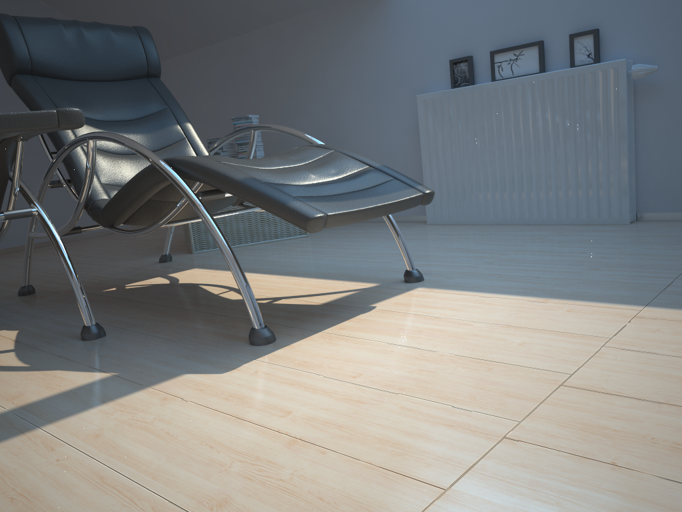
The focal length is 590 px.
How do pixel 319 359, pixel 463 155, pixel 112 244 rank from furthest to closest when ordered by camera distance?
pixel 112 244 > pixel 463 155 > pixel 319 359

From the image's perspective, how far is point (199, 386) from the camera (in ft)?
4.58

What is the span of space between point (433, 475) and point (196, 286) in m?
1.85

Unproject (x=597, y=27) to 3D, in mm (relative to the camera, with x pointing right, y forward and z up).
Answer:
(1290, 2975, 1152)

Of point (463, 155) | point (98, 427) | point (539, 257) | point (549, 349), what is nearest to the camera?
point (98, 427)

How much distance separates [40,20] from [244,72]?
2242 millimetres

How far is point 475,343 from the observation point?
148cm

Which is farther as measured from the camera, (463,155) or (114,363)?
(463,155)

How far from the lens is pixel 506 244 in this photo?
2.78 meters

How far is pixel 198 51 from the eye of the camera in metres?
5.09

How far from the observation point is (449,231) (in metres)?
3.36

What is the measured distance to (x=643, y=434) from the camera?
969 mm

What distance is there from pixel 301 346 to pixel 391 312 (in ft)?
1.19

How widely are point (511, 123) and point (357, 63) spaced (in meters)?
1.25

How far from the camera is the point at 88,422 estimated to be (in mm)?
1258

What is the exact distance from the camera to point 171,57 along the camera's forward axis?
534 cm

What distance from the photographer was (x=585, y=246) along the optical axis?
2535 mm

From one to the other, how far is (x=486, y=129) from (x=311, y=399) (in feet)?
8.18

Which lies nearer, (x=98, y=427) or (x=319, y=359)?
(x=98, y=427)

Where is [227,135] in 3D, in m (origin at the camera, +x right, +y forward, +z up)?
(-0.53, 2.78, 0.57)

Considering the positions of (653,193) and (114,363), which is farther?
(653,193)

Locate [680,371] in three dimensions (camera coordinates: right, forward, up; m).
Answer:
(0.68, 1.19, -0.23)

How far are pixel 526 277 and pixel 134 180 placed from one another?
1414 millimetres
